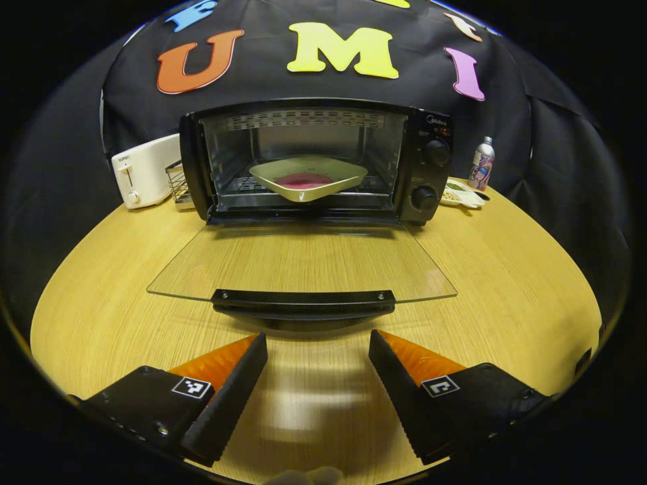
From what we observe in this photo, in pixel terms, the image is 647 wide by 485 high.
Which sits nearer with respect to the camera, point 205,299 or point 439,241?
point 205,299

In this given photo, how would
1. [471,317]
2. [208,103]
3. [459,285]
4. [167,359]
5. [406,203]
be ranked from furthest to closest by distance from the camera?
[208,103]
[406,203]
[459,285]
[471,317]
[167,359]

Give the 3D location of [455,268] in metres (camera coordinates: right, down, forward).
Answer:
(0.161, 0.035, 0.226)

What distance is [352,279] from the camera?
0.215 metres

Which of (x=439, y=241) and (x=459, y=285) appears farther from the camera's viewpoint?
(x=439, y=241)

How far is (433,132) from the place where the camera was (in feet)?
0.636

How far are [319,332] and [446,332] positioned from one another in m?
0.116

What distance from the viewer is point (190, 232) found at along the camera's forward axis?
283mm

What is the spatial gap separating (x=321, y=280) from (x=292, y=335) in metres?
0.072

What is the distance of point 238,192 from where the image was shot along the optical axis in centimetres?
28.9

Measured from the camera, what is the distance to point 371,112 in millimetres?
195

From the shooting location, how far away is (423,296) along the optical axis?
0.634 feet

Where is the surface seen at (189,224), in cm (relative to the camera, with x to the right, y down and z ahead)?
(-21.5, -3.4, 29.8)

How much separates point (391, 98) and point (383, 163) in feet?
1.417

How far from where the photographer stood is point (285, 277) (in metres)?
0.217

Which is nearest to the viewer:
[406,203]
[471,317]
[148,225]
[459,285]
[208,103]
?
[471,317]

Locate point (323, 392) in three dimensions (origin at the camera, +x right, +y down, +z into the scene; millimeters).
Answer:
(0, 121, 118)

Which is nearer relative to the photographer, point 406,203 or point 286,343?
point 286,343

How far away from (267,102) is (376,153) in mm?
197

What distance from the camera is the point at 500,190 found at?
0.673m

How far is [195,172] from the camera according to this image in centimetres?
22.8

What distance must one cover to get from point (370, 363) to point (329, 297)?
7.1cm

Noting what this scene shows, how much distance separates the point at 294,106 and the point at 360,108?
7.0 cm
